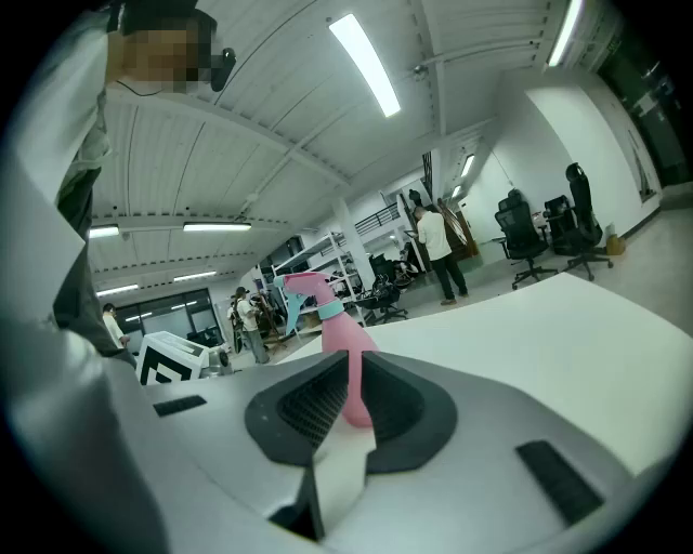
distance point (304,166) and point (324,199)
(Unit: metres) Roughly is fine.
1.17 m
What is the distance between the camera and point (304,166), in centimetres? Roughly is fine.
227 cm
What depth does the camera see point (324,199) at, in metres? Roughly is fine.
3.42 m
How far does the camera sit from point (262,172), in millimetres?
2034 mm
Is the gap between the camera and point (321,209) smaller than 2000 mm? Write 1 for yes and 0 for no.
0
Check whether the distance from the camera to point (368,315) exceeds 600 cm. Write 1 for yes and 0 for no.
0
